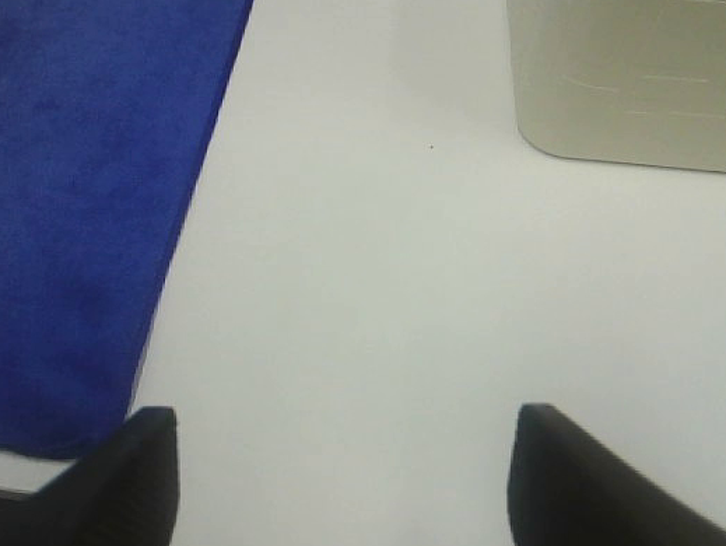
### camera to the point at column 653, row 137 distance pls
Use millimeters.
397 mm.

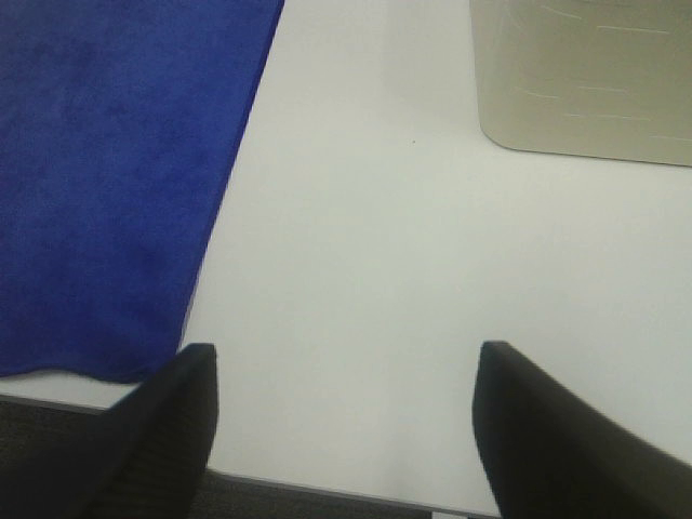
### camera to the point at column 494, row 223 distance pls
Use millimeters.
384 mm.

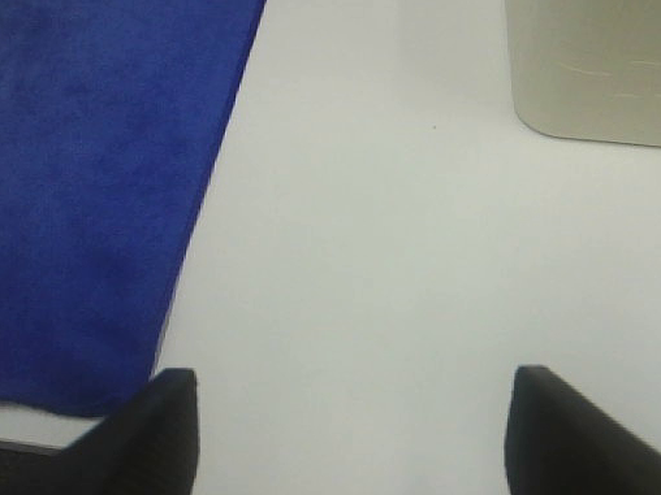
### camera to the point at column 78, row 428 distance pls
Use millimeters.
334 mm.

